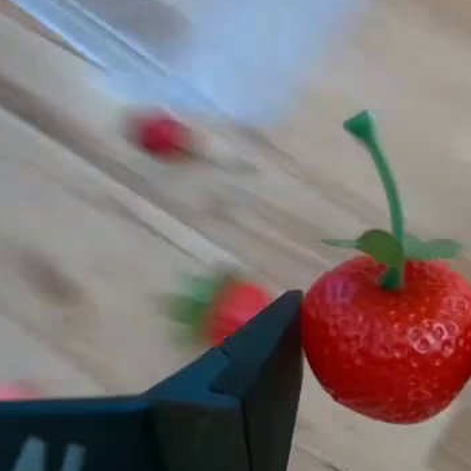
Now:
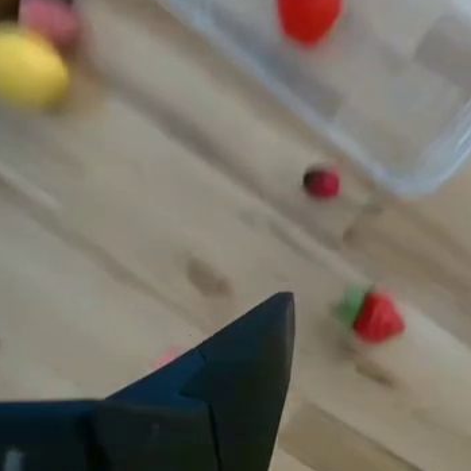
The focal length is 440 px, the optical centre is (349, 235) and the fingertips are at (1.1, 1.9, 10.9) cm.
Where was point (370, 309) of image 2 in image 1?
[229, 302]
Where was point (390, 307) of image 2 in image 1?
[262, 296]
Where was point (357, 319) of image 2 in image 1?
[209, 317]
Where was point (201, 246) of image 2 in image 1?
[27, 233]
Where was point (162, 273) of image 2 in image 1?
out of view
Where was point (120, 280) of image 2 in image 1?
out of view
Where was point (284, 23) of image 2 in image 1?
out of view
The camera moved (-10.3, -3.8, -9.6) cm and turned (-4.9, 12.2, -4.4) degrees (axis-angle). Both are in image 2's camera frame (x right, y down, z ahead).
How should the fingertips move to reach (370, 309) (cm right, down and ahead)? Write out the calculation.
In image 1: (229, 302)
Lens distortion: small
Corrected for the turn = (229, 302) rotated by (4.9, -12.2, 4.4) degrees = (118, 254)
Shift in x = 118 − 370 = -252 px
Pixels from centre = 118 − 349 = -231 px
Depth = (focal length × move right − pixels from centre × move ahead) / shift = (440 × (-10.3) − (-231) × (-9.6)) / (-252) = (-4532 − 2217.6) / (-252) = -6749.6 / (-252) = 26.8 cm
Right of the camera = (x − centre x) × depth / focal length = (370 − 349) × 26.8 / 440 = 1.3 cm
Down from the camera = (y − centre y) × depth / focal length = (309 − 235) × 26.8 / 440 = 4.5 cm
Offset = (right, down, depth) − fingertips = (1.3, 4.5, 26.8) − (1.1, 1.9, 10.9) = (0.2, 2.6, 15.9) cm
Would closing now pinch that exact spot? no
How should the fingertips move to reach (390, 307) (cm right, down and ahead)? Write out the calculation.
In image 1: (262, 296)
Lens distortion: small
Corrected for the turn = (262, 296) rotated by (4.9, -12.2, 4.4) degrees = (157, 250)
Shift in x = 157 − 390 = -233 px
Pixels from centre = 157 − 349 = -192 px
Depth = (focal length × move right − pixels from centre × move ahead) / shift = (440 × (-10.3) − (-192) × (-9.6)) / (-233) = (-4532 − 1843.2) / (-233) = -6375.2 / (-233) = 27.4 cm
Right of the camera = (x − centre x) × depth / focal length = (390 − 349) × 27.4 / 440 = 2.6 cm
Down from the camera = (y − centre y) × depth / focal length = (307 − 235) × 27.4 / 440 = 4.5 cm
Offset = (right, down, depth) − fingertips = (2.6, 4.5, 27.4) − (1.1, 1.9, 10.9) = (1.5, 2.6, 16.5) cm
Would closing now pinch that exact spot? no
